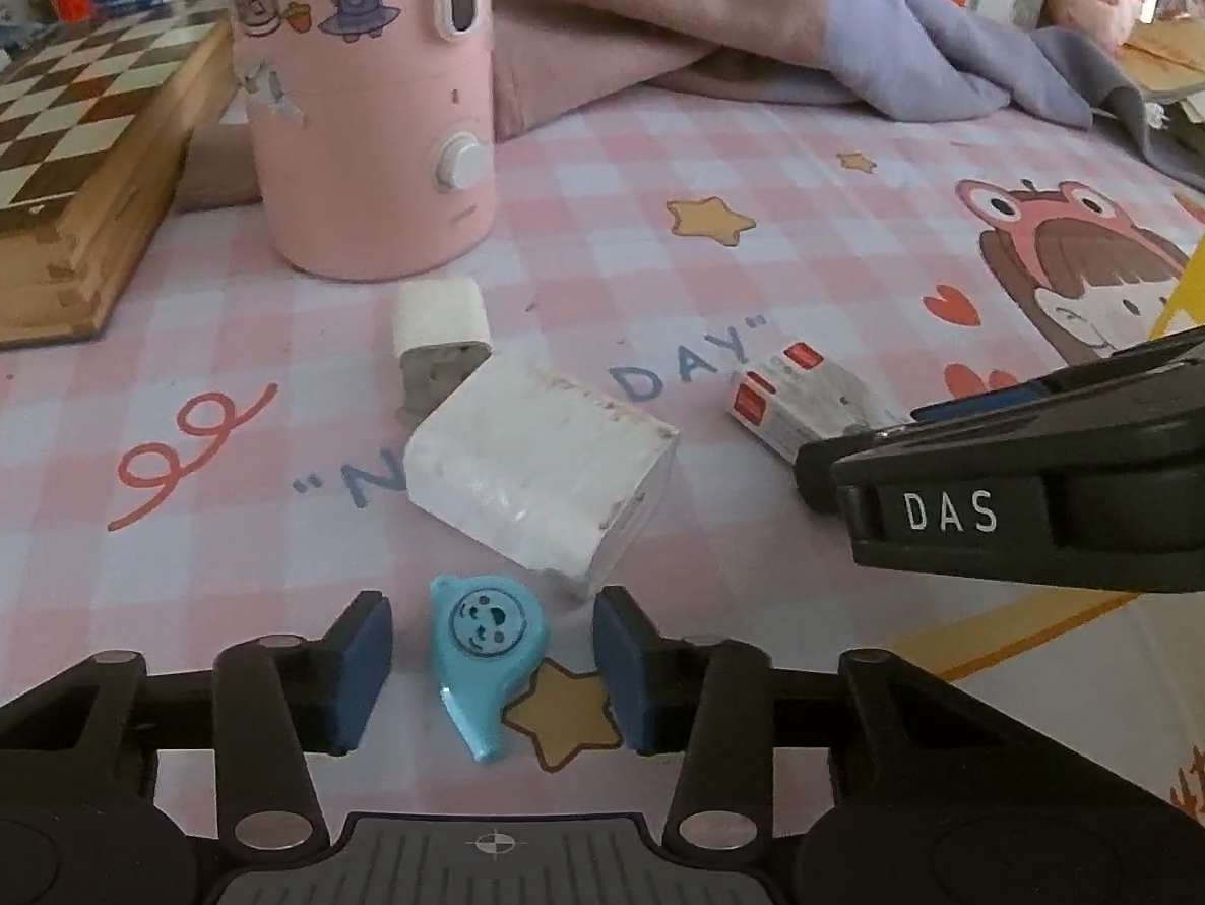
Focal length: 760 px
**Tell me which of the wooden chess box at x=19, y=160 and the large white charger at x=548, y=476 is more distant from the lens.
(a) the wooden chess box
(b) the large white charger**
a

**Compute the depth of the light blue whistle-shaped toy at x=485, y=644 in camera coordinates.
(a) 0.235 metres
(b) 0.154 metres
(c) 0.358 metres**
b

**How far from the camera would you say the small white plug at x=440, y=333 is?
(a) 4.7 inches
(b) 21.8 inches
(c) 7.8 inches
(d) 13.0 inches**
c

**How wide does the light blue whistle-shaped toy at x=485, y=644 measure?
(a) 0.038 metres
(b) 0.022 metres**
b

